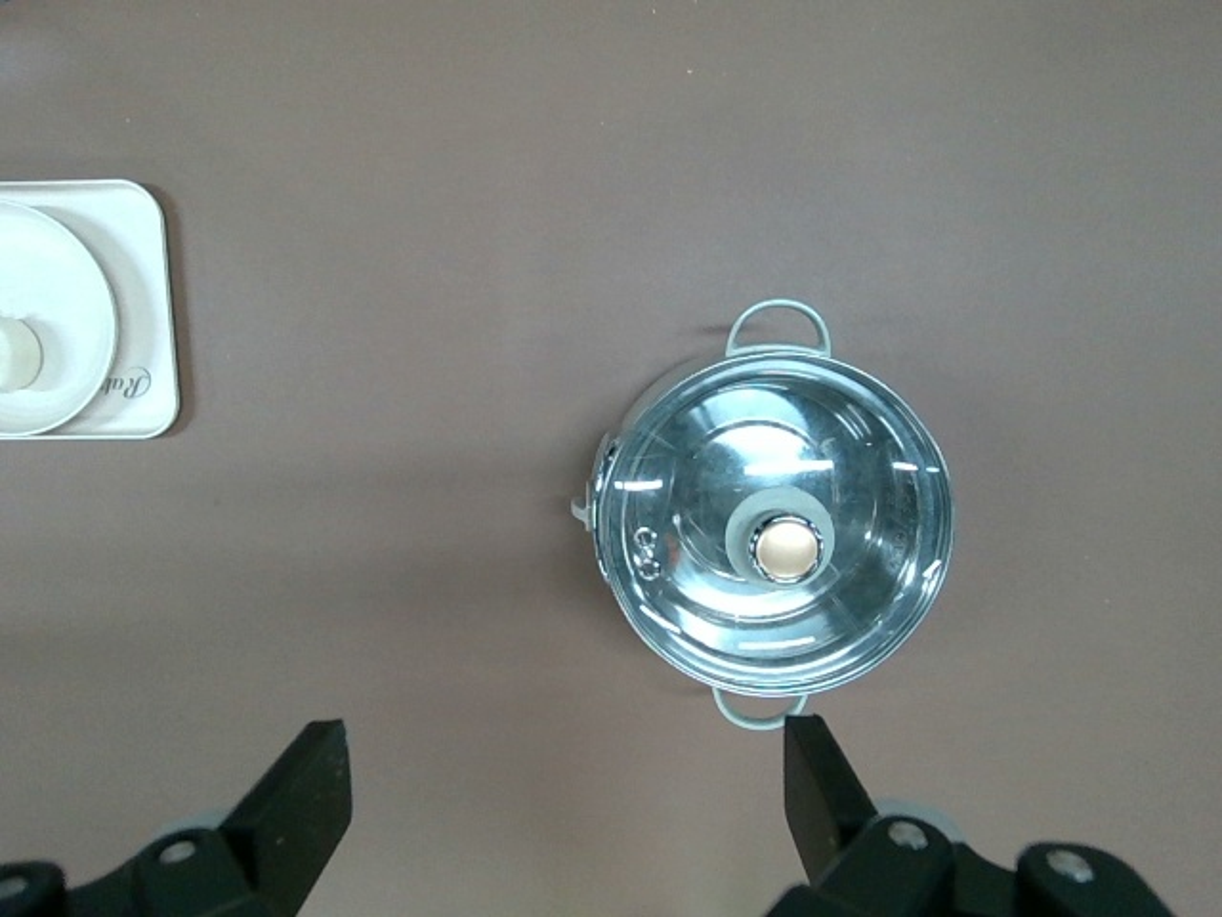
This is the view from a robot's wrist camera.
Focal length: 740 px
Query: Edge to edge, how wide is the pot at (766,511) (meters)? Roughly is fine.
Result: 0.24 m.
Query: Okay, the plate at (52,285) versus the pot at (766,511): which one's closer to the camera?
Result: The pot.
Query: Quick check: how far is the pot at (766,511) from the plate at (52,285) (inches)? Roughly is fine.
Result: 25 in.
